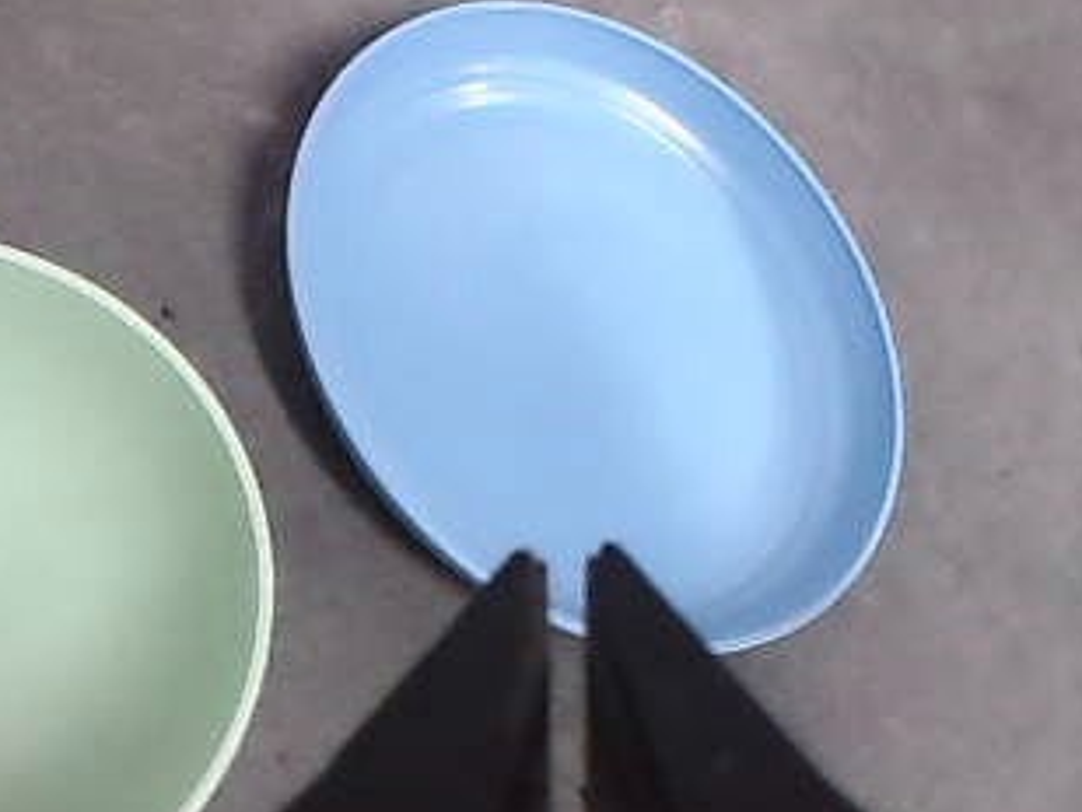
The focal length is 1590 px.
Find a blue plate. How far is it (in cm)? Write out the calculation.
Position in the image: (593, 316)
Endpoints: (394, 29), (794, 629)
Apparent size = √((794 - 394)² + (629 - 29)²) = 721 px
Actual size ≈ 19.8 cm
Depth = focal length · actual size / apparent size = 1590 · 19.8 / 721 = 43.7 cm
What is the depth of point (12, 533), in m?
0.340
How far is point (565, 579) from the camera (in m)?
0.409
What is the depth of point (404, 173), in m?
0.449
